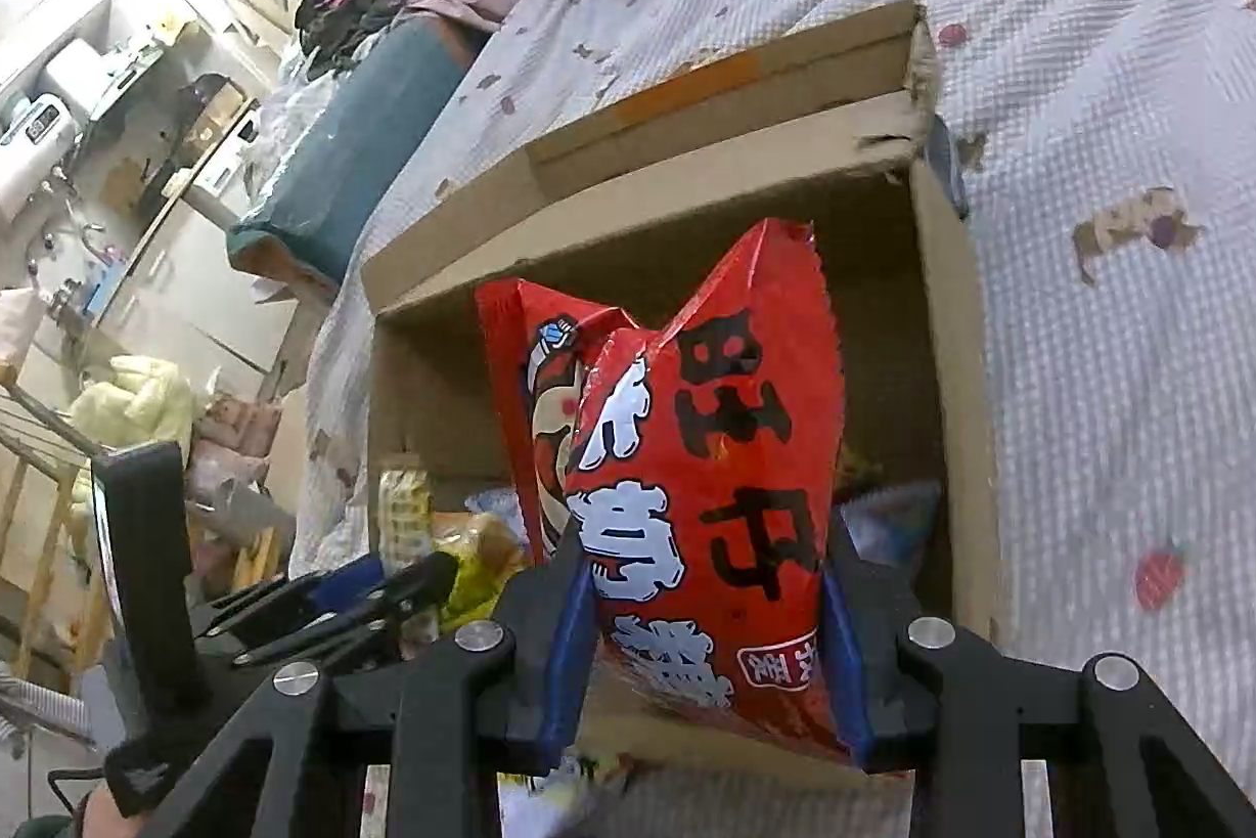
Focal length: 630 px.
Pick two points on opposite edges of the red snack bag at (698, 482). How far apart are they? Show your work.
Real size ≈ 4.5 cm
Edges: (563, 478), (834, 487)
Size in the image = √((834 - 563)² + (487 - 478)²) = 271 px
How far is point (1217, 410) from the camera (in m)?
0.192
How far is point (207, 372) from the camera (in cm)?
191.0
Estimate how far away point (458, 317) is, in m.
0.302
